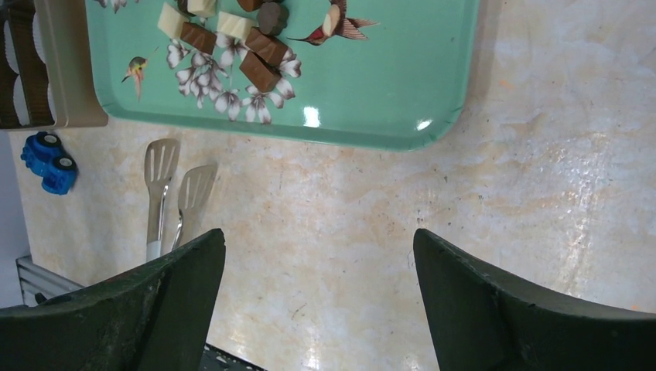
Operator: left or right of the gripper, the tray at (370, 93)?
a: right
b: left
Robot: a: right
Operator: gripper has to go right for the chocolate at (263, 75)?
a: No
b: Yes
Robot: a: No
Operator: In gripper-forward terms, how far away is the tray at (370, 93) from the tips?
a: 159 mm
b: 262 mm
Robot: a: 159 mm
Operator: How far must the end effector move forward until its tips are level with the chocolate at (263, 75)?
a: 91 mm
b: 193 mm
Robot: b: 193 mm
